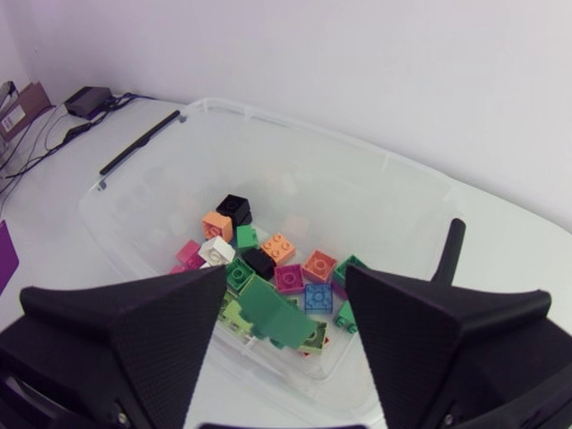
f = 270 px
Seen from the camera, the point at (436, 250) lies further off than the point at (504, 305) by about 11 centimetres.
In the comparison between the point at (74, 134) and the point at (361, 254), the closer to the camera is the point at (361, 254).
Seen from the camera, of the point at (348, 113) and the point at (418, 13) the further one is the point at (348, 113).
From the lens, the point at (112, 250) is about 16 centimetres away.
